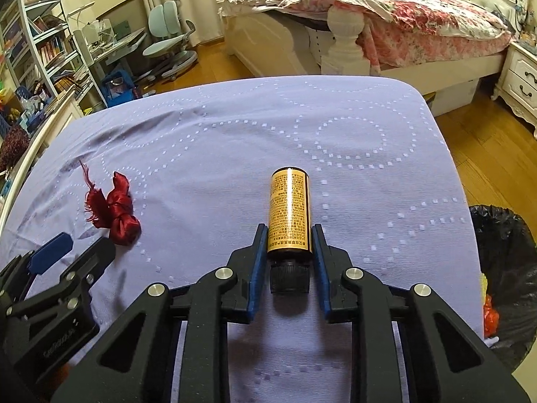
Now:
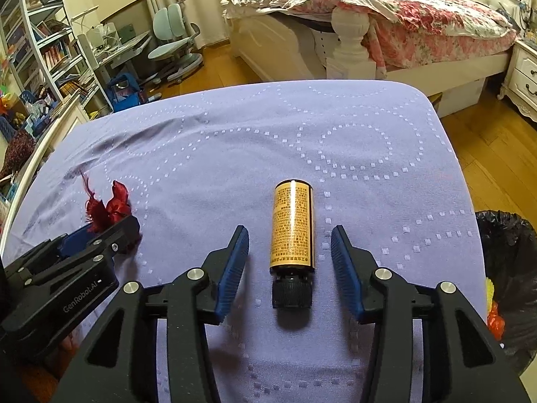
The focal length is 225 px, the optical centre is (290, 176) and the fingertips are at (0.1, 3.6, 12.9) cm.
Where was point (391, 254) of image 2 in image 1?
[387, 238]
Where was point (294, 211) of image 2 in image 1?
[291, 197]
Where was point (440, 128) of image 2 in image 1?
[433, 122]
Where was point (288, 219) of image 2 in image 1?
[286, 205]
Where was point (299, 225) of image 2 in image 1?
[296, 210]
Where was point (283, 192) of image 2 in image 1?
[280, 179]
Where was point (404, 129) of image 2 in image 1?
[397, 122]
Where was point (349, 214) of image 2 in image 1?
[346, 201]
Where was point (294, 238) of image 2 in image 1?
[291, 222]
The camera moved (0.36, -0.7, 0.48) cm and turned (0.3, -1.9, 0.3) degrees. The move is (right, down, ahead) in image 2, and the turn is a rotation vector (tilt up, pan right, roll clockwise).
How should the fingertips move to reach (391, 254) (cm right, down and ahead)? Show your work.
Same point in image 1: (387, 238)
Lens distortion: too large to triangulate
Depth by eye ≈ 10.9 cm
Right of the camera ≈ 5.5 cm
Down from the camera ≈ 4.3 cm
Offset = (right, down, depth) - fingertips = (5.5, 4.3, 10.9) - (0.1, 3.6, 12.9) = (5.4, 0.7, -2.0) cm
Between the fingers? no
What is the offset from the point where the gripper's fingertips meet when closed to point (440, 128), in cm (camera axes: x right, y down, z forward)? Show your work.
Same point in image 1: (433, 122)
Lens distortion: too large to triangulate
Depth by eye ≈ 16.2 cm
Right of the camera ≈ 13.1 cm
Down from the camera ≈ -4.2 cm
Offset = (right, down, depth) - fingertips = (13.1, -4.2, 16.2) - (0.1, 3.6, 12.9) = (13.0, -7.8, 3.3) cm
Between the fingers? no
